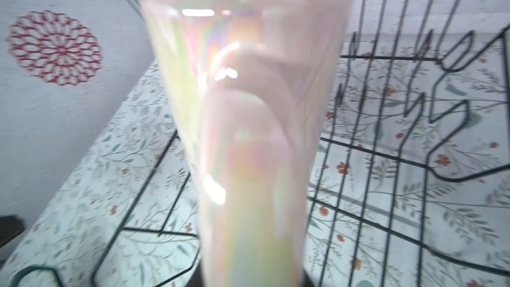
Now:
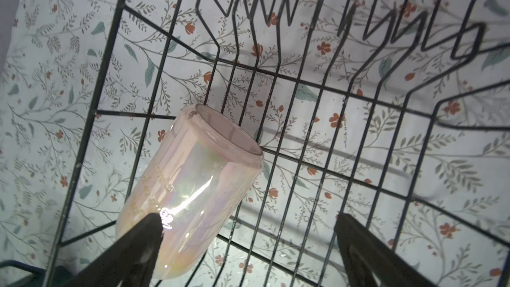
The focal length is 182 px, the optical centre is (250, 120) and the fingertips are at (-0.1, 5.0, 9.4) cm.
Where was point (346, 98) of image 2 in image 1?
[350, 150]
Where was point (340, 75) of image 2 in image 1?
[343, 133]
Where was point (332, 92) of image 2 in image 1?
[338, 145]
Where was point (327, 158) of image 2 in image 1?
[337, 200]
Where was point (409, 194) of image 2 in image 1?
[421, 240]
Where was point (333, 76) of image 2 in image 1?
[337, 134]
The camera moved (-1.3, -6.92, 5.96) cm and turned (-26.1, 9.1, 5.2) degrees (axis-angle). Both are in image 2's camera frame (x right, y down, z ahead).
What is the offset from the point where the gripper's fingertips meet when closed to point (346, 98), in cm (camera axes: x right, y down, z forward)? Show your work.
Same point in image 1: (350, 150)
Lens distortion: small, but non-square pixels can throw off triangulation
Depth by eye ≈ 18.6 cm
Right of the camera ≈ 9.9 cm
Down from the camera ≈ -2.0 cm
From the fingertips = (right, down, depth) − fingertips = (9.9, -2.0, 18.6) − (-0.1, 5.0, 9.4) = (10.0, -7.0, 9.2) cm
Is that point where the fingertips would close? no
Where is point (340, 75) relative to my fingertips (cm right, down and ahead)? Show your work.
Same point in image 1: (343, 133)
Lens distortion: small, but non-square pixels can throw off triangulation
Depth by eye ≈ 20.9 cm
Right of the camera ≈ 10.4 cm
Down from the camera ≈ -4.8 cm
From the fingertips = (right, down, depth) − fingertips = (10.4, -4.8, 20.9) − (-0.1, 5.0, 9.4) = (10.5, -9.8, 11.5) cm
Is that point where the fingertips would close? no
